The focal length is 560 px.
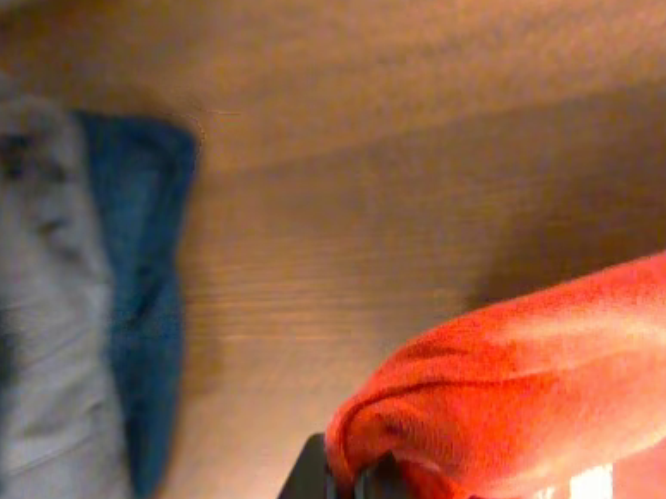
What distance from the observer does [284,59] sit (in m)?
0.319

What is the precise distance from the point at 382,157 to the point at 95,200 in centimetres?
15.9

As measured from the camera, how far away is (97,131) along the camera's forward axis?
1.049 ft

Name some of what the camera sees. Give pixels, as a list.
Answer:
- red-orange T-shirt (627, 358)

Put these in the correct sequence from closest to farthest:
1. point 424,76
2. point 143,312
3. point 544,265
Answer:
point 544,265 < point 424,76 < point 143,312

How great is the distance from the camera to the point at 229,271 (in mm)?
335

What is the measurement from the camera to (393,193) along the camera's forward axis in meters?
0.294

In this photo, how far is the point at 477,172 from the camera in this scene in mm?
276

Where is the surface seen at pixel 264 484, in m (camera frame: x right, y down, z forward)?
(-0.040, 0.138, 0.326)

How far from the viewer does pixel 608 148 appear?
0.825 feet

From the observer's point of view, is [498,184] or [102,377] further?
[102,377]

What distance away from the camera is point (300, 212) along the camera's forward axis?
1.036 feet

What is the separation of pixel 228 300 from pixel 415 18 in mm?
188

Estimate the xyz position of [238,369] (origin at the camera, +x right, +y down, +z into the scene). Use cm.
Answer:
(-5.6, 7.1, 33.3)

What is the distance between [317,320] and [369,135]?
0.105 meters

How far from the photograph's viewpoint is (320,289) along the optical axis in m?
0.311

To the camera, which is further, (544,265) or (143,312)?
(143,312)

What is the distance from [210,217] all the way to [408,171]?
12.5 cm
